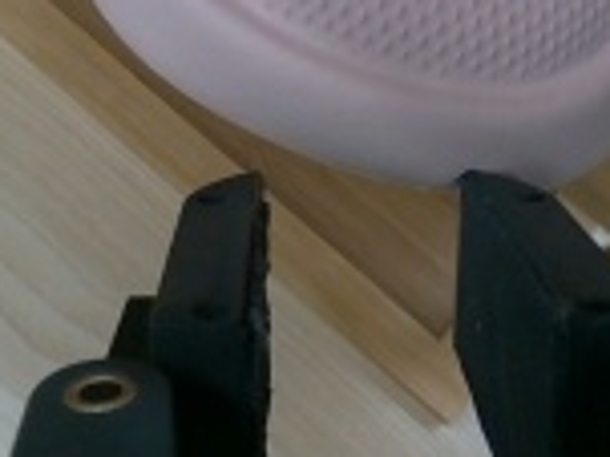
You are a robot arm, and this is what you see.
**Which is farther out, the point at (474, 192) or the point at (191, 30)? Reply in plain English.**
Probably the point at (191, 30).

**What's the spatial distance between the point at (70, 402) and the point at (506, 18)? Reply in plain English.**
About 8.4 cm apart.

**Out of the point at (70, 402) and the point at (2, 398), which one is the farther away? Reply in plain English.**
The point at (2, 398), it's more distant.

**Taking 30 cm as the threshold, is the point at (506, 18) beyond it from the camera? Answer yes or no.**
No

